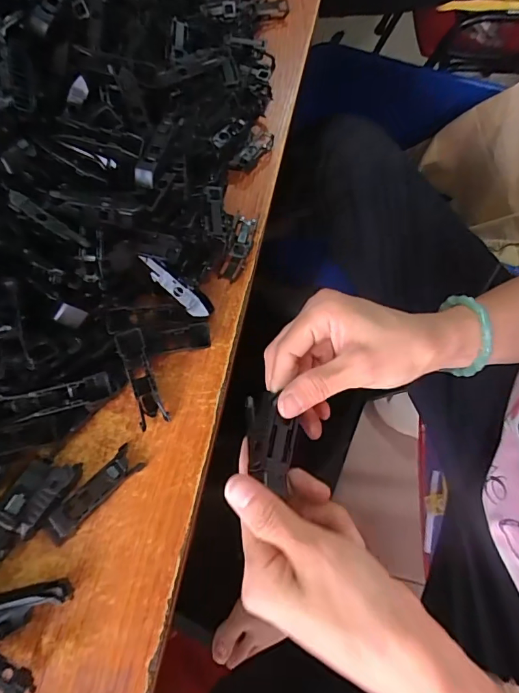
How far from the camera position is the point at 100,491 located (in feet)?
0.937

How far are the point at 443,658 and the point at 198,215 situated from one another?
287mm

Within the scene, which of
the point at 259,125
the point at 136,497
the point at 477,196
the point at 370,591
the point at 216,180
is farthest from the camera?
the point at 477,196

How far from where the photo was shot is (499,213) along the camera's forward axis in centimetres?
92.9

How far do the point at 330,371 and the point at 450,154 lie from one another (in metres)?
0.820

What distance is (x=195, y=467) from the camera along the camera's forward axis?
304 mm

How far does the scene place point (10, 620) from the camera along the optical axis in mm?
267

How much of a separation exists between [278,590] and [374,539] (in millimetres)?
669

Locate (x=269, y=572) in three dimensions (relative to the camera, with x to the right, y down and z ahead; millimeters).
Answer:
(3, 104, 224)

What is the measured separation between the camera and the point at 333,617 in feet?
0.685

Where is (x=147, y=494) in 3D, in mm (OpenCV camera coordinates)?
(-75, 93, 299)

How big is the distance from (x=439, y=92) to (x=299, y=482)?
0.935 metres

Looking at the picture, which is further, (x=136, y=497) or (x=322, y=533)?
(x=136, y=497)

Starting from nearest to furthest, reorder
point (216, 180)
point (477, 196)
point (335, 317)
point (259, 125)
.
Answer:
point (335, 317), point (216, 180), point (259, 125), point (477, 196)

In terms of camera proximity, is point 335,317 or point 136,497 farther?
point 136,497

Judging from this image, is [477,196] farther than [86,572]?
Yes

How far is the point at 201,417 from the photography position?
313 millimetres

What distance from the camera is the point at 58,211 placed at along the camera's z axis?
0.297m

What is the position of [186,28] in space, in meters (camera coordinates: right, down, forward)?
(-0.065, -0.281, 0.338)

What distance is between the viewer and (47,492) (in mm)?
274

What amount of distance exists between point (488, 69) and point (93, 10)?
841mm

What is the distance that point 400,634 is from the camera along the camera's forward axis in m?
0.204

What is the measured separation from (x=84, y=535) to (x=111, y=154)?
0.268 meters
